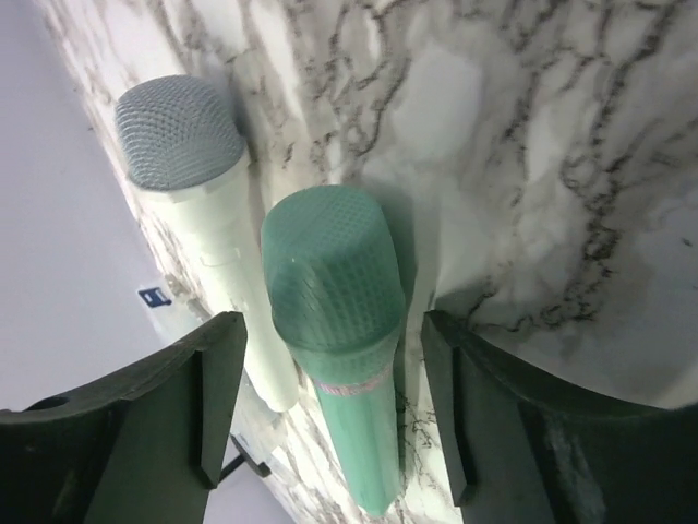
Input: Which side of centre, left or right, is the only one the microphone at [185, 150] is present in?
Output: left
Input: If the image is split into two equal columns numbered 0 and 1 from the left, which holds the white cylinder at [207, 215], column 1 or column 0?
Output: column 0
Input: Turned upside down, would this picture show the white cylinder at [207, 215] on the gripper's left?
Output: no
